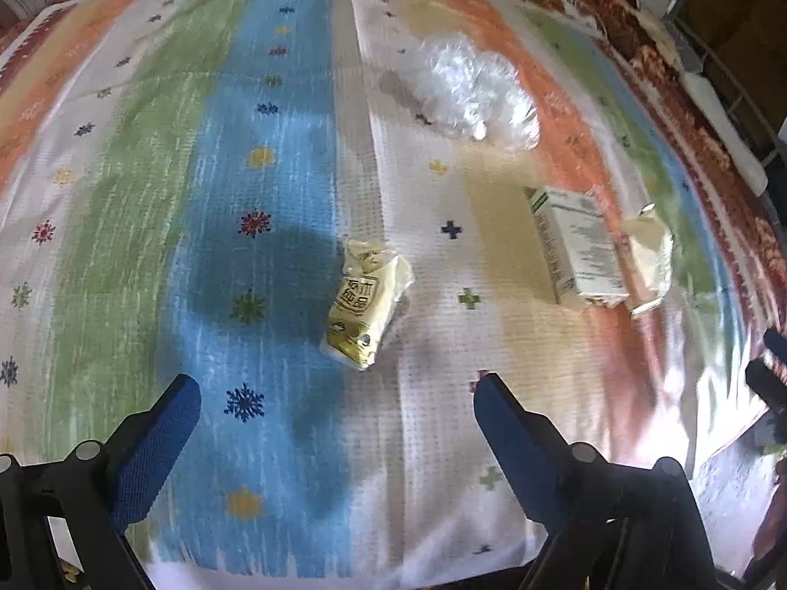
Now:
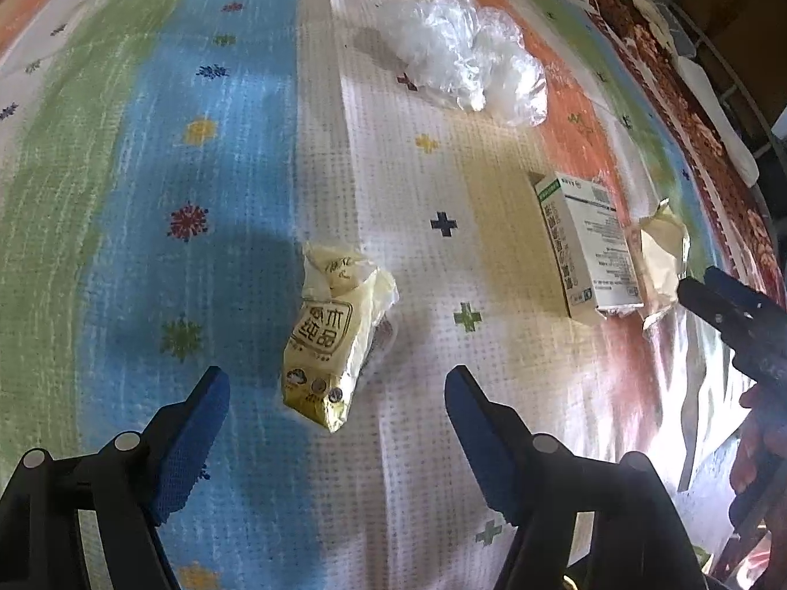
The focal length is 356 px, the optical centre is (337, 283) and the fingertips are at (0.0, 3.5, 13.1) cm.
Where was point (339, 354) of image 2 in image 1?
[369, 312]
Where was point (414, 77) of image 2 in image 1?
[427, 114]
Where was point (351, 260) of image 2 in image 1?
[378, 251]
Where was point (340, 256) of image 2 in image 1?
[370, 249]
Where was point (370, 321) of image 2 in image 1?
[393, 293]
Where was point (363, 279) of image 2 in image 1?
[387, 262]
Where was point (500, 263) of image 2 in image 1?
[498, 260]
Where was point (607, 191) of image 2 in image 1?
[595, 201]
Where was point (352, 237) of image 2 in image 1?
[379, 237]
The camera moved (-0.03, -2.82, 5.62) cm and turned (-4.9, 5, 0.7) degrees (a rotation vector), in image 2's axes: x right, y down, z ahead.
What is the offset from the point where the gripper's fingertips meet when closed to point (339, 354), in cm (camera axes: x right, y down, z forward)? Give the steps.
Same point in image 1: (369, 312)
Lens distortion: small
Without the rotation = (369, 312) rotated by (4.9, -5, -0.7) degrees = (338, 281)
Disparity in y = 281 − 354 = -73 px
Pixels from centre = 281 − 283 = -2 px
Depth = (focal length × move down − pixels from centre × move ahead) / disparity = (356 × (-2.82) − (-2) × 5.62) / (-73) = (-1003.92 − (-11.24)) / (-73) = -992.68 / (-73) = 13.6 cm
Right of the camera = (x − centre x) × depth / focal length = (339 − 337) × 13.6 / 356 = 0.1 cm
Down from the camera = (y − centre y) × depth / focal length = (354 − 283) × 13.6 / 356 = 2.7 cm
From the fingertips = (right, down, depth) − fingertips = (0.1, 2.7, 13.6) − (0.0, 3.5, 13.1) = (0.1, -0.8, 0.5) cm
Between the fingers? maybe
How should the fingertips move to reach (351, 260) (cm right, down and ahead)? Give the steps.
Same point in image 1: (378, 251)
Lens distortion: small
Without the rotation = (378, 251) rotated by (4.9, -5, -0.7) degrees = (346, 220)
Disparity in y = 220 − 260 = -40 px
Pixels from centre = 220 − 283 = -63 px
Depth = (focal length × move down − pixels from centre × move ahead) / disparity = (356 × (-2.82) − (-63) × 5.62) / (-40) = (-1003.92 − (-354.06)) / (-40) = -649.86 / (-40) = 16.2 cm
Right of the camera = (x − centre x) × depth / focal length = (351 − 337) × 16.2 / 356 = 0.6 cm
Down from the camera = (y − centre y) × depth / focal length = (260 − 283) × 16.2 / 356 = -1.0 cm
From the fingertips = (right, down, depth) − fingertips = (0.6, -1.0, 16.2) − (0.0, 3.5, 13.1) = (0.6, -4.5, 3.1) cm
Between the fingers? no
